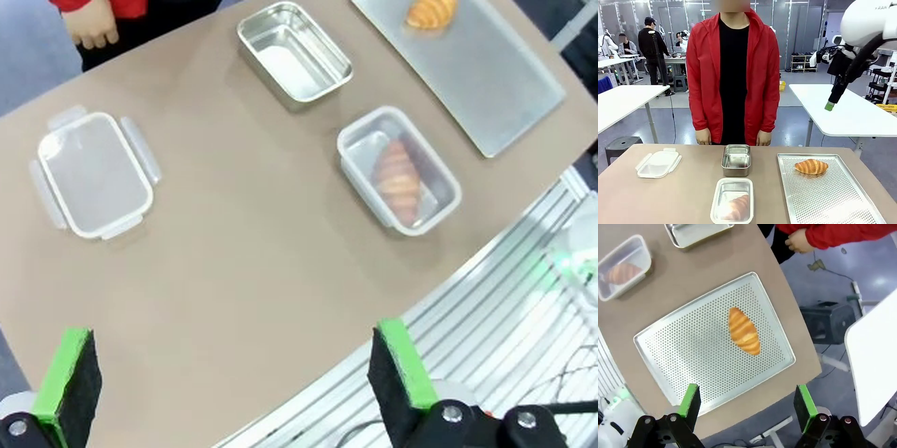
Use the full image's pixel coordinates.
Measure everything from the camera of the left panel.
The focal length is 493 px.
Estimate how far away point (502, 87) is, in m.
0.848
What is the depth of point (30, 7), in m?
1.912
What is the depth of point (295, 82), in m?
0.805
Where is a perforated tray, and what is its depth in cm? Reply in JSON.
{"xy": [495, 91], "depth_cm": 84.3}
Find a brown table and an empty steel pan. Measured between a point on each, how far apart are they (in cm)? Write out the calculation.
Brown table: at (208, 274), depth: about 68.4 cm
Empty steel pan: at (294, 49), depth: about 82.8 cm
Difference in the image plane: about 39.3 cm
Depth difference = 82.8 - 68.4 = 14.4 cm
Straight-line distance = sqrt(difference in the image plane^2 + depth difference^2) = sqrt(39.3^2 + 14.4^2) = 41.9 cm
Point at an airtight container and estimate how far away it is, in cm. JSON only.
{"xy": [398, 167], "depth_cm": 72.7}
